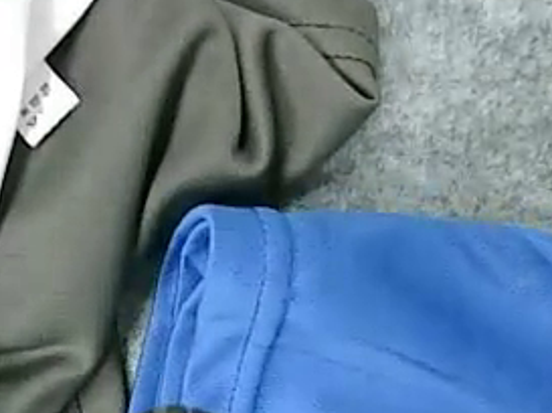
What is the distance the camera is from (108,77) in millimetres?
188

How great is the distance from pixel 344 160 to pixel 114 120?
0.189ft

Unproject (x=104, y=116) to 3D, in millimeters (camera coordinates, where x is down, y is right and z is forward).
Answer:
(-18, -35, 187)

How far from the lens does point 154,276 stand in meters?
0.20

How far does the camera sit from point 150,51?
0.611 feet

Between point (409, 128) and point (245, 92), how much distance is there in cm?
4.5

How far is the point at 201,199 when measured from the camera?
0.19 meters

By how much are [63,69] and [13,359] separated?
64mm

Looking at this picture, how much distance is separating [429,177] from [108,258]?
0.08m

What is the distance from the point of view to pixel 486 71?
0.705ft

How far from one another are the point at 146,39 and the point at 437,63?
2.68 inches

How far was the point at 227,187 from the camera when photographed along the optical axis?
0.629ft

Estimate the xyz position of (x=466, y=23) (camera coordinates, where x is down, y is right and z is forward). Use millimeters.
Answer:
(-40, 42, 213)

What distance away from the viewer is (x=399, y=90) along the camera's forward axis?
0.704 ft

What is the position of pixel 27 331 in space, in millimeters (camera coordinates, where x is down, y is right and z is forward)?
(27, -54, 194)

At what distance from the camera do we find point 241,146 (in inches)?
7.51

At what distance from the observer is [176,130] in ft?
0.62

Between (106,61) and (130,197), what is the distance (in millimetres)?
28
